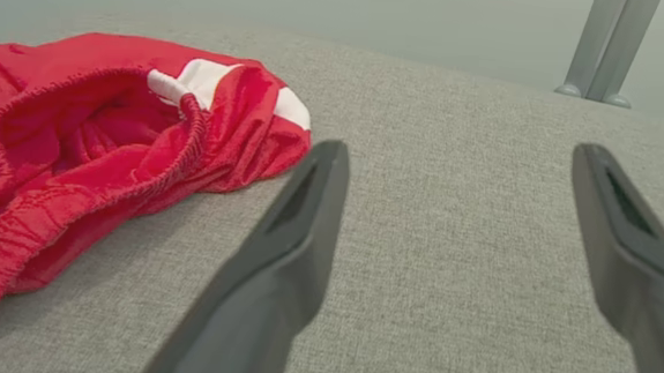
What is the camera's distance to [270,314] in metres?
0.08

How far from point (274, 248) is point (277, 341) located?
1.2 centimetres

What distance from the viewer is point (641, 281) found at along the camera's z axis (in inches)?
2.73

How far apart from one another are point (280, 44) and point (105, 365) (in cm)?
26.7

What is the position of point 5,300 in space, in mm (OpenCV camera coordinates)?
(-114, 40, 226)

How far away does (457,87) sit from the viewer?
383mm

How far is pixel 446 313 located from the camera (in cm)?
22.8

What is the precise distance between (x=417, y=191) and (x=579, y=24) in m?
0.48

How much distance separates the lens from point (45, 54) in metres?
0.29

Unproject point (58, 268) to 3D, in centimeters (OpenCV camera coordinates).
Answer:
(-9.9, 2.9, 23.1)

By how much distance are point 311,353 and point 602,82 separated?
61.9cm

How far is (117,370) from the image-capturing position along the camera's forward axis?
20.9 cm

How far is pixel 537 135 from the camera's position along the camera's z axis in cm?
33.9

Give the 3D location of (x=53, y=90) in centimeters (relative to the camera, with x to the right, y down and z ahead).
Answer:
(-11.2, -4.0, 25.0)

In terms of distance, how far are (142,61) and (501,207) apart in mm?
192

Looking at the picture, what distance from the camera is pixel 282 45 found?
418 mm

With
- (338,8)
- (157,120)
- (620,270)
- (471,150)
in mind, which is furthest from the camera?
(338,8)

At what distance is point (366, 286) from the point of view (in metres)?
0.24

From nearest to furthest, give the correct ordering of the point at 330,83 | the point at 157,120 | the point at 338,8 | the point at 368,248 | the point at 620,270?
the point at 620,270, the point at 368,248, the point at 157,120, the point at 330,83, the point at 338,8

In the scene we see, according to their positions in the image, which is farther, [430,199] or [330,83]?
[330,83]

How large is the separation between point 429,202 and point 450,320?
6.9 cm

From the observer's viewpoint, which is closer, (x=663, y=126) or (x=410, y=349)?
(x=410, y=349)

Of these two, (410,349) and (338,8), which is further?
(338,8)
